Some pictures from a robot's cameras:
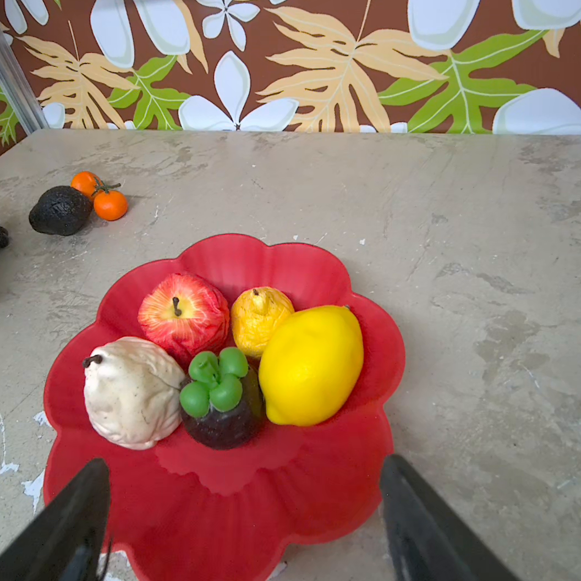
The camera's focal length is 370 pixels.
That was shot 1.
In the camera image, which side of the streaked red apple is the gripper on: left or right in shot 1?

right

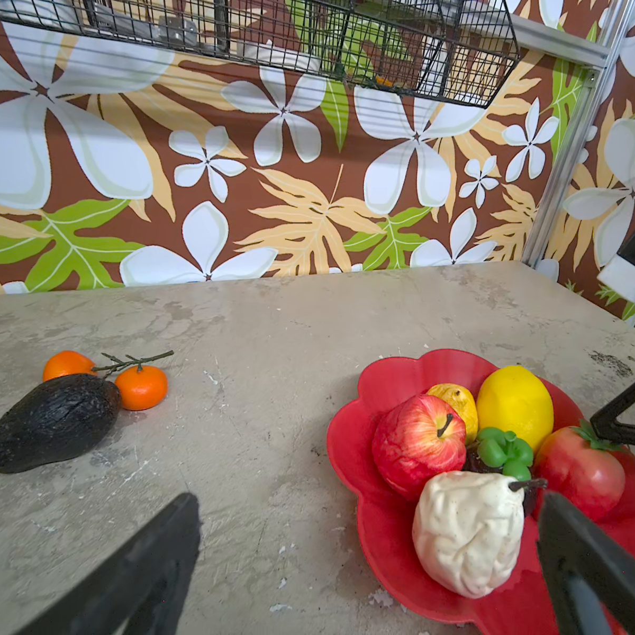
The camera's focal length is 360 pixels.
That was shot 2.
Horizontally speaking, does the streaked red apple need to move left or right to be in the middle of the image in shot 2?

left

